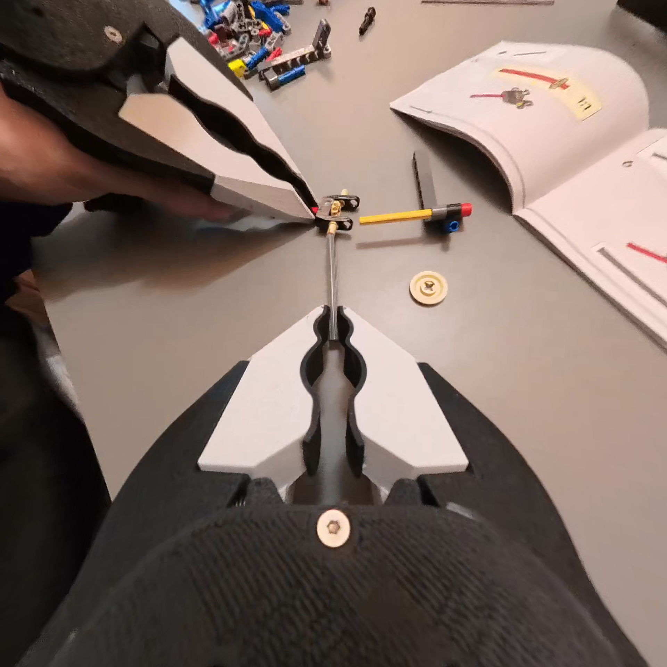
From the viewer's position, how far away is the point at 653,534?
0.115 metres

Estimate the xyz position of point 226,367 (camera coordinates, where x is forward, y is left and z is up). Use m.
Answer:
(0.161, 0.062, -0.019)

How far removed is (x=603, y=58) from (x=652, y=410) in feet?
0.678

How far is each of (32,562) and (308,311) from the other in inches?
7.07

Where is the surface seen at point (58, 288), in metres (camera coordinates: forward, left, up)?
(0.194, 0.191, 0.031)

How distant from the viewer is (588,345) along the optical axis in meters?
0.141

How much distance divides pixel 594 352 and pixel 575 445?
0.048 metres

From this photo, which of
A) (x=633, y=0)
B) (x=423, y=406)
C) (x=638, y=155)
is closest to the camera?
(x=423, y=406)

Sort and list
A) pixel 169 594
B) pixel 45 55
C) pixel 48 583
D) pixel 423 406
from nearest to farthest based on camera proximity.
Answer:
1. pixel 169 594
2. pixel 423 406
3. pixel 45 55
4. pixel 48 583

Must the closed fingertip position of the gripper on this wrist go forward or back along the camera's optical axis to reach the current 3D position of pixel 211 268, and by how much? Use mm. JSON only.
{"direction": "forward", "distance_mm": 31}

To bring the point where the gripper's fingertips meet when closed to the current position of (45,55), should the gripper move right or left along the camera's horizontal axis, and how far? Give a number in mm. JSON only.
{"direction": "left", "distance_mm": 104}

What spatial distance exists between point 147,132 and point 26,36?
40 millimetres

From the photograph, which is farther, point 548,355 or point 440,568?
point 548,355

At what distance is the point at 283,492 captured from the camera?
78 mm

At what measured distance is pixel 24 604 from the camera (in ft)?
0.416

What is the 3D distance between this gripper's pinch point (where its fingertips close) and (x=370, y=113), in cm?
16.4

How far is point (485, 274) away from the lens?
0.160 m

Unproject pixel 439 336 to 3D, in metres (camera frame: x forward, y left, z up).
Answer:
(0.152, -0.057, -0.002)

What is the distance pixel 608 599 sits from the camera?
0.110m

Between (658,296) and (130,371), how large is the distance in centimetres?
29.1

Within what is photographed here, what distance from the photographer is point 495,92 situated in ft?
0.584

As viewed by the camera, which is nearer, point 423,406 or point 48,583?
point 423,406

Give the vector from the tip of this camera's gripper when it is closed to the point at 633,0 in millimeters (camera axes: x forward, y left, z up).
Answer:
(46, -213, 222)

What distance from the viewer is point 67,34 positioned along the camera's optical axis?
0.350ft

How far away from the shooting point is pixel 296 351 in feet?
0.324

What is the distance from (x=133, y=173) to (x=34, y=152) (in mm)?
39
